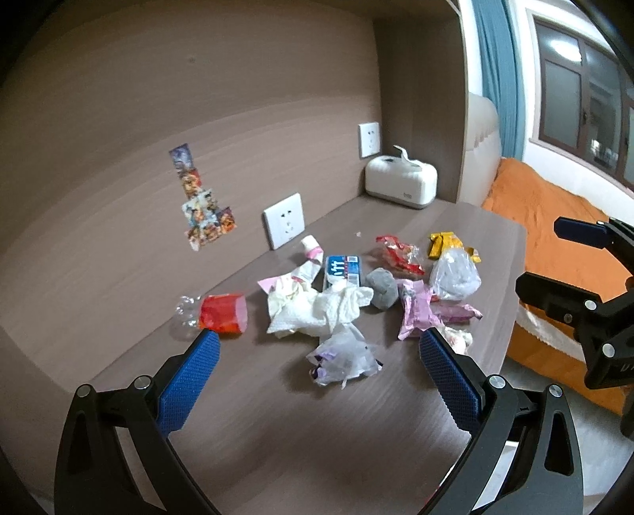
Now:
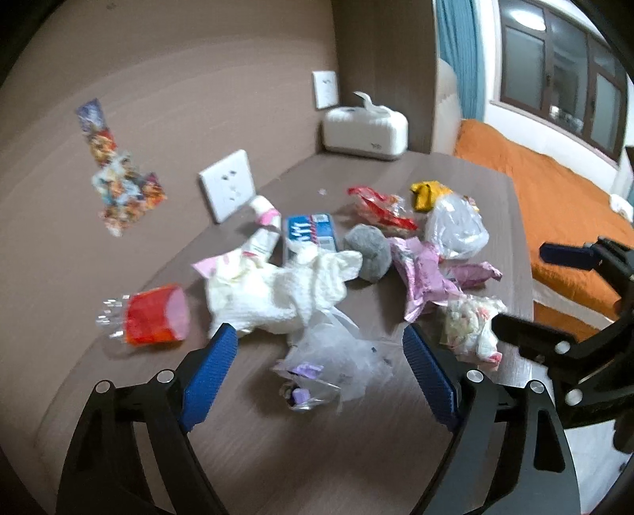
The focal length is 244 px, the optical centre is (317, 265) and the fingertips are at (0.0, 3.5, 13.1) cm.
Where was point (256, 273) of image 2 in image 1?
[302, 294]
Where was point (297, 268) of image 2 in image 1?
[330, 294]
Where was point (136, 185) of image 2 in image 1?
[215, 214]
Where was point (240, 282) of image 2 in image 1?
[291, 299]
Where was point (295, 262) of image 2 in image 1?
[330, 290]
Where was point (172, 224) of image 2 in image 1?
[239, 246]
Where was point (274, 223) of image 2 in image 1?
[318, 258]
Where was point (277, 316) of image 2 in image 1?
[313, 323]
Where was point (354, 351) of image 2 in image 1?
[355, 348]
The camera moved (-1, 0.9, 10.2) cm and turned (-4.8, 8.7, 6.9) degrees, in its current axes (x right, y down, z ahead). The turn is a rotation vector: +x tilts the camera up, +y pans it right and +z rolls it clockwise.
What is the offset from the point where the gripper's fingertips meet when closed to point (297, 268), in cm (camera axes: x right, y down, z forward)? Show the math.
Match in image 1: (330, 294)
Lens distortion: small
Without the rotation = (330, 294) rotated by (4.8, -8.7, -6.9) degrees = (295, 274)
Shift in y = 274 - 268 = 6 px, too small to triangulate
Depth ~ 18.5 cm
Right of the camera = (x - centre x) * depth / focal length = (297 - 317) * 18.5 / 244 = -1.5 cm
Down from the camera = (y - centre y) * depth / focal length = (268 - 265) * 18.5 / 244 = 0.2 cm
From the fingertips = (right, down, depth) - fingertips = (-1.5, 0.2, 18.5) - (0.0, 3.5, 13.1) = (-1.5, -3.3, 5.4) cm
Between the fingers? no
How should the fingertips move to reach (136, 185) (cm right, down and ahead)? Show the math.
Match in image 1: (215, 214)
Lens distortion: too large to triangulate
Depth ~ 21.6 cm
Right of the camera ~ -21.1 cm
Down from the camera ~ -9.4 cm
From the fingertips = (right, down, depth) - fingertips = (-21.1, -9.4, 21.6) - (0.0, 3.5, 13.1) = (-21.1, -12.9, 8.5) cm
Between the fingers? no
